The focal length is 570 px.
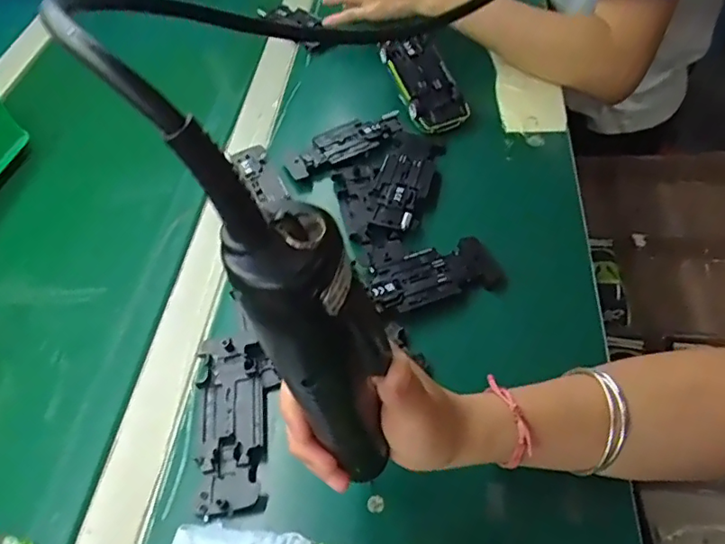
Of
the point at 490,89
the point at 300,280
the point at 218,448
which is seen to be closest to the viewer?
the point at 300,280

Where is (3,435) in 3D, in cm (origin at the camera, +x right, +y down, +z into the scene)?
(-26.1, 11.9, 41.3)

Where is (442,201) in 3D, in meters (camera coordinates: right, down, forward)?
(0.074, -0.066, 0.527)

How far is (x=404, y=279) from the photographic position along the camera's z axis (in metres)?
0.44

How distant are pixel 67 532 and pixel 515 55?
0.72m

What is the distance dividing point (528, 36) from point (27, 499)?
2.196 feet

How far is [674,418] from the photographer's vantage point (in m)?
0.32

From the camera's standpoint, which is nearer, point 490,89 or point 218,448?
point 218,448

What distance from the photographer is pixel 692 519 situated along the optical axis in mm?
554

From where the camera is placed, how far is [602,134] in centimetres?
81.2

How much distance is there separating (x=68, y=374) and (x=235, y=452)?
0.523ft

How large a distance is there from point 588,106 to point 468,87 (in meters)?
0.27

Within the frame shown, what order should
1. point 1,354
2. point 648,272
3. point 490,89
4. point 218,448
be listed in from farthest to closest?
1. point 648,272
2. point 490,89
3. point 1,354
4. point 218,448

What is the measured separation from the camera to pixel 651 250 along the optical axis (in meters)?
0.71

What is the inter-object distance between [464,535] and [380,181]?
0.976ft

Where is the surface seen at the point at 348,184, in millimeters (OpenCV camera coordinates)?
(-13, -82, 529)

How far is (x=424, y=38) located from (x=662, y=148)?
0.53 meters

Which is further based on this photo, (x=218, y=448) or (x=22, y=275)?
(x=22, y=275)

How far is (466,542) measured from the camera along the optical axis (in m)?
0.34

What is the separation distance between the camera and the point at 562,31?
0.63 m

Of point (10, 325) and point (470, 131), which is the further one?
point (470, 131)

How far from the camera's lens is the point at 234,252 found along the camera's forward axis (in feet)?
0.57

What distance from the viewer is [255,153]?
54.4 centimetres
